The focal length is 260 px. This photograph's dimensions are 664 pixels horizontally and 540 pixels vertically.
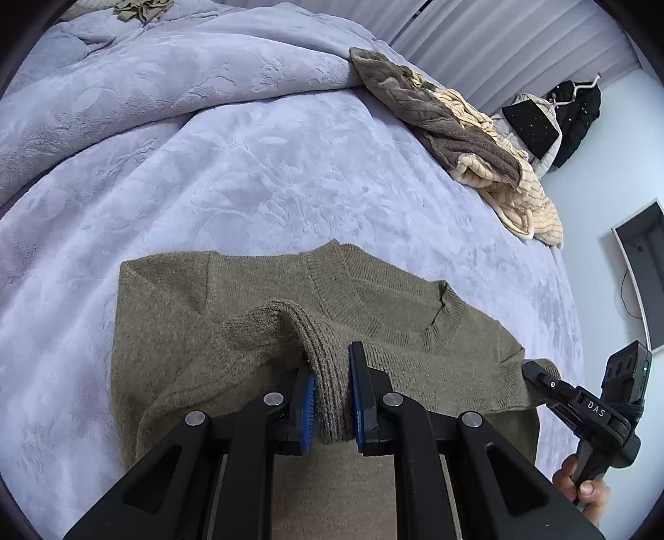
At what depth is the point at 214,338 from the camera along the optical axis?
0.130 meters

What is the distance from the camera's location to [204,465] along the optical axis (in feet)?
0.167

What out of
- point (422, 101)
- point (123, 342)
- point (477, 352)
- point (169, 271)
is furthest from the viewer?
point (422, 101)

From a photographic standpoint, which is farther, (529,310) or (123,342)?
(529,310)

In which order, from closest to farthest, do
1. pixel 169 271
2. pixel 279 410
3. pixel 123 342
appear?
1. pixel 279 410
2. pixel 123 342
3. pixel 169 271

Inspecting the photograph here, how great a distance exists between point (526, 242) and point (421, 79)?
60.5 cm

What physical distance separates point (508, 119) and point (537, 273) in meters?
1.431

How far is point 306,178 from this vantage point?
0.230m

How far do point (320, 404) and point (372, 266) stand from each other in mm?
150

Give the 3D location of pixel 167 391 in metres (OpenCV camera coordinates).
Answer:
(-0.087, 0.056, 0.105)

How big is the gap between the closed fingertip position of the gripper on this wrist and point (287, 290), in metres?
0.067

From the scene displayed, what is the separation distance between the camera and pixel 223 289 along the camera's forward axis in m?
0.155

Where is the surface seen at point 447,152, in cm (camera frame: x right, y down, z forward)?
(19.5, -22.6, 37.0)

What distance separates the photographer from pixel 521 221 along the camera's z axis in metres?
0.491

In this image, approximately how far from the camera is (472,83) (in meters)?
1.061

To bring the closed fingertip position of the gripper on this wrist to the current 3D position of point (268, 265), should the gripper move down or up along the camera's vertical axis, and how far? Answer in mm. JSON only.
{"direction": "up", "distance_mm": 48}

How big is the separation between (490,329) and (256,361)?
0.907 feet

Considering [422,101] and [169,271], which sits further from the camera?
[422,101]

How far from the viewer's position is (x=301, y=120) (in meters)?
0.270

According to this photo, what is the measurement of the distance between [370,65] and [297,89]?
149mm

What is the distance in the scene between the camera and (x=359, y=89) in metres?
0.404

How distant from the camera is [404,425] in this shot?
2.54 inches

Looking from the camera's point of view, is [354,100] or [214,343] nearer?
[214,343]

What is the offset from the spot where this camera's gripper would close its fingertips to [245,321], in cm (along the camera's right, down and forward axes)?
(-4.8, -1.4, 0.2)

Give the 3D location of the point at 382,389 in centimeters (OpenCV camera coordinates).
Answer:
(1.7, 3.8, 8.6)

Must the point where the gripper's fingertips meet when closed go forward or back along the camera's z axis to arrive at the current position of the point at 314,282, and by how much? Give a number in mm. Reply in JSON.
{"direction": "forward", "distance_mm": 59}

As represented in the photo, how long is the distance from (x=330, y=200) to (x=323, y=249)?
0.058 m
